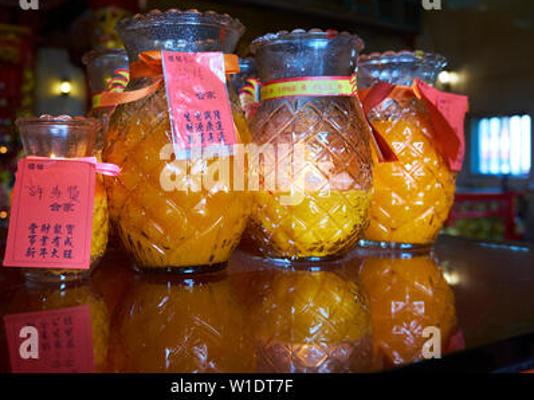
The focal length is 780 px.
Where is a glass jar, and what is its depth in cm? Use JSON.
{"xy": [144, 168], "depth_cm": 65.7}
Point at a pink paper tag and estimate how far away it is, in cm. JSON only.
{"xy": [51, 214], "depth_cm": 64.9}
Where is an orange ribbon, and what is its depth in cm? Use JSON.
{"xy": [153, 71], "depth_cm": 66.3}
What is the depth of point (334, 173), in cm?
70.9
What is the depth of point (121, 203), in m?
0.673
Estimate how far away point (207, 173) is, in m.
0.653
